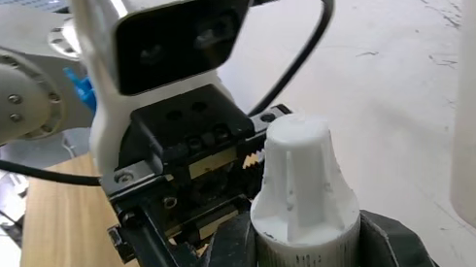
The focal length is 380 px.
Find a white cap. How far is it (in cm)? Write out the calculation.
Location: (305, 213)
Edges: (252, 206), (358, 206)
Size in pixels = 358 - 252 = 106 px
Actual size: about 2.5 cm
Depth = focal length * actual size / size in pixels = 380 * 2.5 / 106 = 9.0 cm
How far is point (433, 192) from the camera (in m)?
0.224
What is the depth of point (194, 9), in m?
0.097
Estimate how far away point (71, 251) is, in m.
0.415
